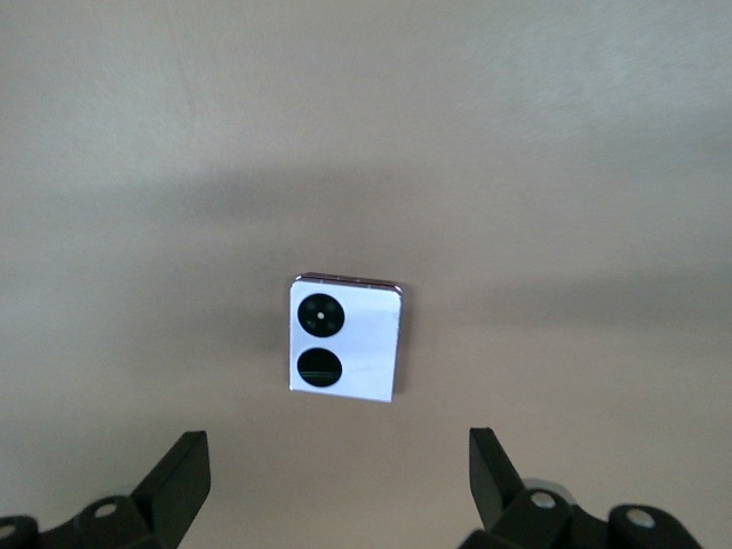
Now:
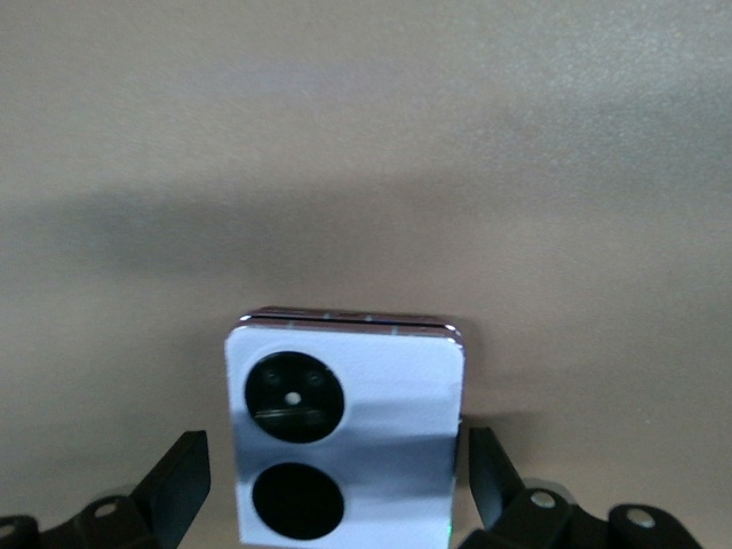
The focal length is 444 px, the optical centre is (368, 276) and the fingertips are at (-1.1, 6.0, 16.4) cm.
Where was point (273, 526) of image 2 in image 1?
[306, 380]
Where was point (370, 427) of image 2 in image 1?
[356, 330]
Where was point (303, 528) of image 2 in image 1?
[321, 381]
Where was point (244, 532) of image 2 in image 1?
[291, 382]
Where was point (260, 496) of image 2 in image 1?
[301, 364]
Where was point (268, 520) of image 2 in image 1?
[304, 377]
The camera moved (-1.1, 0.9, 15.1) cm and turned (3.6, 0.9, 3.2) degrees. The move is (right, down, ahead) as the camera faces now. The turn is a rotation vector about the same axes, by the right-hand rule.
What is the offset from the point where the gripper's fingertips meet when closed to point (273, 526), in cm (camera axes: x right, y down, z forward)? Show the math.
In image 1: (306, 380)
Lens distortion: small
Without the rotation = (306, 380) rotated by (-3.6, -0.9, -3.2) degrees = (305, 414)
Shift in y = 414 - 526 = -112 px
Pixels from centre = 414 - 276 = 138 px
Depth = (focal length * move down - pixels from centre * move ahead) / shift = (444 * 0.9 - 138 * 15.1) / (-112) = (399.6 - 2083.8) / (-112) = -1684.2 / (-112) = 15.0 cm
Right of the camera ≈ -3.2 cm
Down from the camera ≈ 8.6 cm
Offset = (right, down, depth) - fingertips = (-3.2, 8.6, 15.0) - (-1.1, 6.0, 16.4) = (-2.1, 2.6, -1.4) cm
Would the fingertips close on that exact spot? no
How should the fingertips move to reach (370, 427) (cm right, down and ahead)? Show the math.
In image 1: (356, 330)
Lens distortion: small
Without the rotation = (356, 330) rotated by (-3.6, -0.9, -3.2) degrees = (353, 359)
Shift in y = 359 - 427 = -68 px
Pixels from centre = 359 - 276 = 83 px
Depth = (focal length * move down - pixels from centre * move ahead) / shift = (444 * 0.9 - 83 * 15.1) / (-68) = (399.6 - 1253.3) / (-68) = -853.7 / (-68) = 12.6 cm
Right of the camera = (x - centre x) * depth / focal length = (370 - 368) * 12.6 / 444 = 0.1 cm
Down from the camera = (y - centre y) * depth / focal length = (427 - 276) * 12.6 / 444 = 4.3 cm
Offset = (right, down, depth) - fingertips = (0.1, 4.3, 12.6) - (-1.1, 6.0, 16.4) = (1.2, -1.7, -3.8) cm
Would the fingertips close on that exact spot? no
